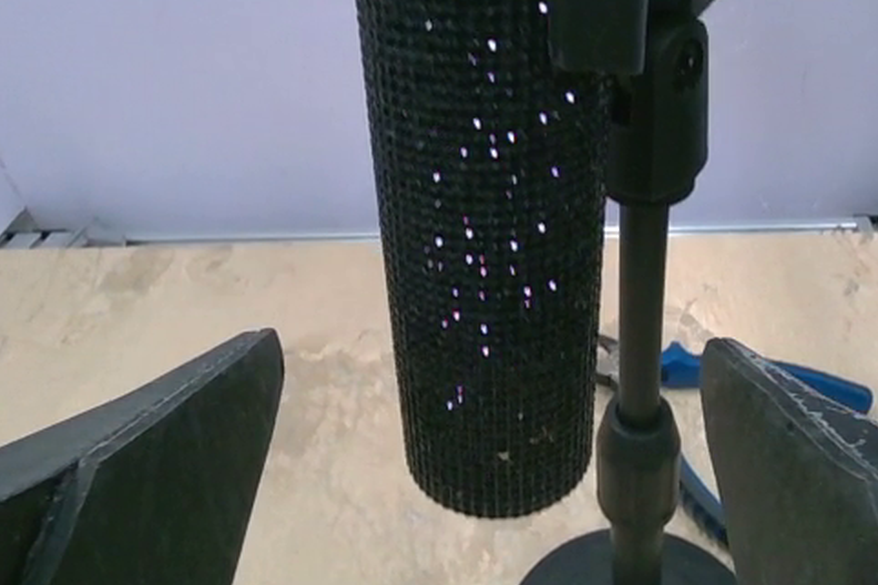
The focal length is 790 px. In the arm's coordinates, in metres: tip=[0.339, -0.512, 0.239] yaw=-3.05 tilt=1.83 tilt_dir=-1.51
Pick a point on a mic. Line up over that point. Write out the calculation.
Mic: at (487, 121)
Where the gripper would land: (488, 354)
Offset right in the image ≈ 0.007 m
Offset up in the image ≈ -0.008 m (measured parallel to the ground, though from here the point appears above the landing spot)
Image right, in the arm's axes = (cos(yaw), sin(yaw)) = (cos(-3.05), sin(-3.05)) = (-0.996, -0.091)
Image up, in the arm's axes = (-sin(yaw), cos(yaw)) = (0.091, -0.996)
Move = offset right × image right + offset up × image up = 0.007 × (-0.996, -0.091) + (-0.008) × (0.091, -0.996) = (-0.008, 0.007) m
Goal = tip + move = (0.339, -0.512) + (-0.008, 0.007) = (0.331, -0.505) m
Length of the move = √((-0.008)² + 0.007²) = 0.011 m
Already lined up (within 0.02 m)? 0.011 < 0.02, so yes
